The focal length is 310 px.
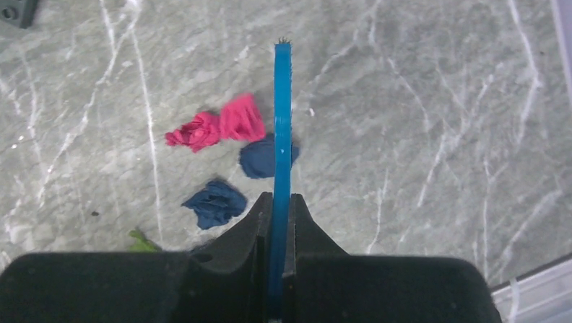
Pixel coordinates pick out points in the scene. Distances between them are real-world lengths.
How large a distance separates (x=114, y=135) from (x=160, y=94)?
59 mm

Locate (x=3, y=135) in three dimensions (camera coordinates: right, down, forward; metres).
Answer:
(-0.261, -0.024, 0.294)

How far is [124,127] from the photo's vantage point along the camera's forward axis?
0.299m

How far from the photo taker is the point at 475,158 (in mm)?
330

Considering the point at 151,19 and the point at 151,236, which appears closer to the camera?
the point at 151,19

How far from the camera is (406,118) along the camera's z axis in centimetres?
31.5

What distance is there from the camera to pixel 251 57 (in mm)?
293

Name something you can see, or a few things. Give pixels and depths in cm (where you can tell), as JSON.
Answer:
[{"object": "thin blue brush", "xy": [282, 119]}, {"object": "pink scrap", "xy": [217, 125], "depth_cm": 29.0}]

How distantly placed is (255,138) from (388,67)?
5.80 inches

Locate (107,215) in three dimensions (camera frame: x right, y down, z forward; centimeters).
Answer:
(-17.9, 5.4, 31.6)

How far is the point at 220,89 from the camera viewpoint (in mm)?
297

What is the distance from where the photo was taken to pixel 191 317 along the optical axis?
0.130ft

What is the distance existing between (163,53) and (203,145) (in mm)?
91

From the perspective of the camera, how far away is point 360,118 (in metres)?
0.312

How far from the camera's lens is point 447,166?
329mm

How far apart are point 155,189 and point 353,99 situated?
0.215 meters

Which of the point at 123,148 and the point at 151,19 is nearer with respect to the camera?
the point at 151,19
